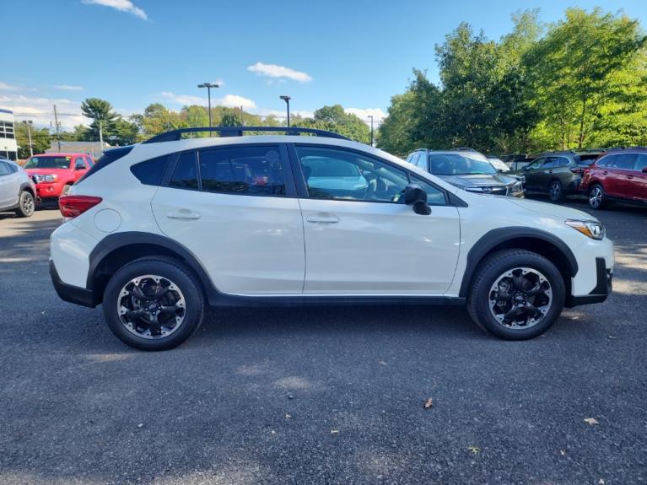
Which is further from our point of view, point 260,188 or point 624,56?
point 624,56

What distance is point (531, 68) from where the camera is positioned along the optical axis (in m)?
22.3

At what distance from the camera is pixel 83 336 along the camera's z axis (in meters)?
3.90

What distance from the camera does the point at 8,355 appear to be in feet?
11.6

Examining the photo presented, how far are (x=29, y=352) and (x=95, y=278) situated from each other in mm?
844

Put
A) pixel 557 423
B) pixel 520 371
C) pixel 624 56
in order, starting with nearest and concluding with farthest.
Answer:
pixel 557 423 → pixel 520 371 → pixel 624 56

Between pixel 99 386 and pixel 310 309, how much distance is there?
2103mm

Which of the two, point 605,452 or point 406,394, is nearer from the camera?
point 605,452

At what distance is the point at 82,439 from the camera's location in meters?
2.46

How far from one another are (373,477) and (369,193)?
7.10ft

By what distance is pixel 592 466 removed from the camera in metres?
2.22

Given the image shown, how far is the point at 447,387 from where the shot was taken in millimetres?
2984

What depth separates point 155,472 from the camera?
219 cm

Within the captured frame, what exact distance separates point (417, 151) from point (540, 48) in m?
15.0

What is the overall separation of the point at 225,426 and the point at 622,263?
634cm

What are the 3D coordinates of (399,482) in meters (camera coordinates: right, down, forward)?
(0.37, 1.16, 2.12)

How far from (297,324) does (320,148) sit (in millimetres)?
1651

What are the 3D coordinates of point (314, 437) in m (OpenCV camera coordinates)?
(-0.05, 1.10, 2.46)

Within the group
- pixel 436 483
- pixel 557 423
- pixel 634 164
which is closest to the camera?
pixel 436 483

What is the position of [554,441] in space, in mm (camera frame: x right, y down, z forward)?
(1273, 1096, 2414)

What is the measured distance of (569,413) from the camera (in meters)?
2.67

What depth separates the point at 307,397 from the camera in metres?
2.87

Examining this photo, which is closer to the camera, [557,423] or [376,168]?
[557,423]
